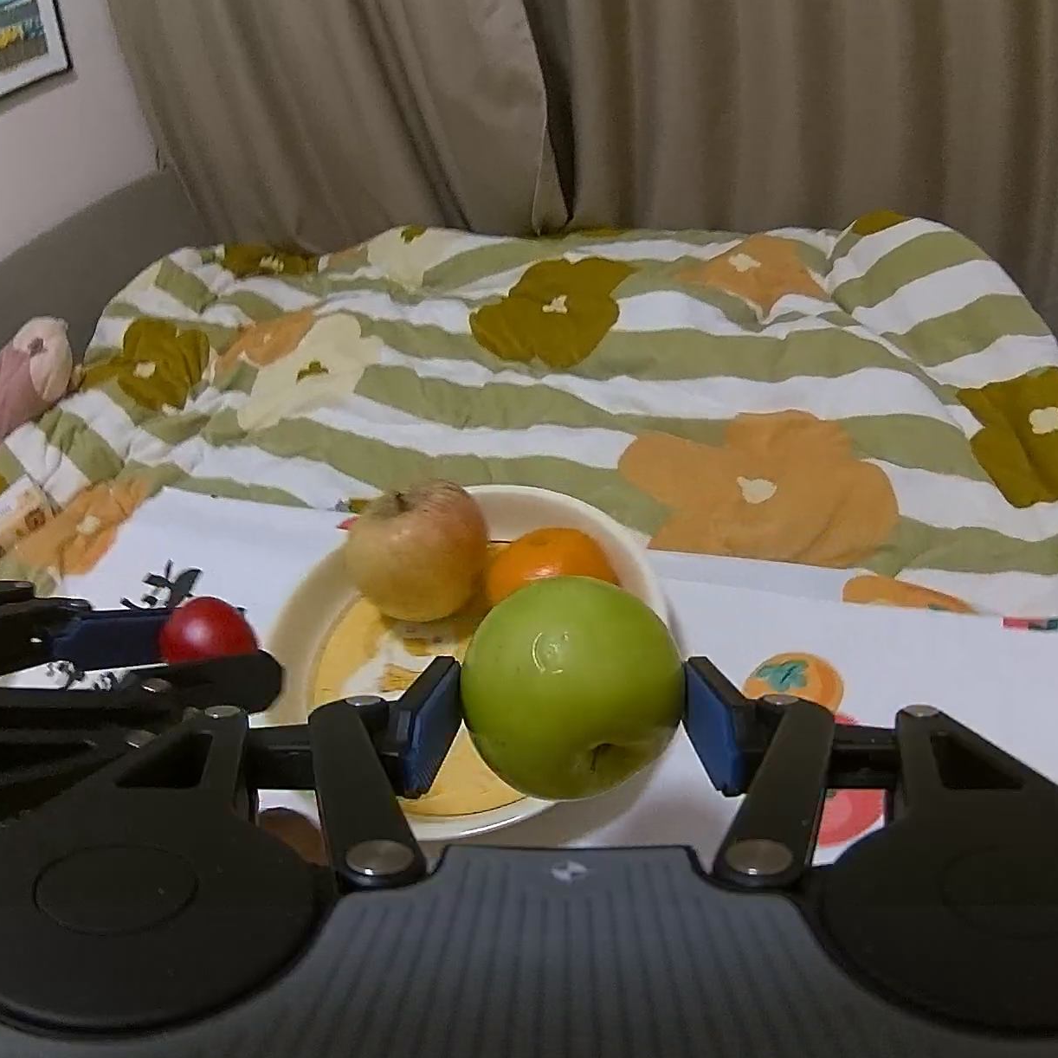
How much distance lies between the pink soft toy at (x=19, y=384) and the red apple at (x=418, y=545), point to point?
A straight line from the pink soft toy at (x=19, y=384) to the red apple at (x=418, y=545) would be 110.0 cm long.

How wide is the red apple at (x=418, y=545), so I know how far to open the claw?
The breadth of the red apple at (x=418, y=545) is about 7.2 cm.

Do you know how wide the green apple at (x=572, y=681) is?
To fit around the green apple at (x=572, y=681), the fingers should spread 4.6 cm.

